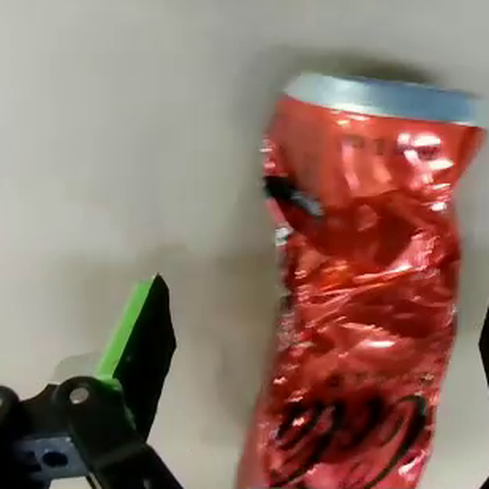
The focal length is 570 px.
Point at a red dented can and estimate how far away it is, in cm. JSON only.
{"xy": [367, 155], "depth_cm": 11.8}
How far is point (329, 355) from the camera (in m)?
0.128
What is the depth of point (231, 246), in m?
0.144
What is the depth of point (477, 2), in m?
0.145
